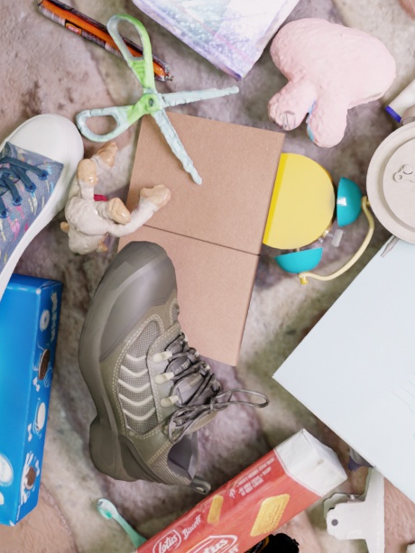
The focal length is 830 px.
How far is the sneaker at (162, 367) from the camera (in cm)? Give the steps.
Opposite edges: (160, 246), (160, 483)
Actual size across the line of sight ≈ 20.3 cm
Size in pixels = 483 - 246 = 237 px
Distance from the camera = focal length · actual size / size in pixels = 830 · 20.3 / 237 = 71.1 cm
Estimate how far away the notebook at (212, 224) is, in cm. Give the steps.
Opposite edges: (248, 126), (202, 355)
Actual size across the line of sight ≈ 21.3 cm
Size in pixels = √((248 - 202)² + (355 - 126)²) = 234 px
Distance from the camera = focal length · actual size / size in pixels = 830 · 21.3 / 234 = 75.6 cm
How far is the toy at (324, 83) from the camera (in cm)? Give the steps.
Opposite edges: (323, 19), (323, 147)
Actual size across the line of sight ≈ 11.0 cm
Size in pixels = 147 - 19 = 128 px
Distance from the camera = focal length · actual size / size in pixels = 830 · 11.0 / 128 = 71.3 cm
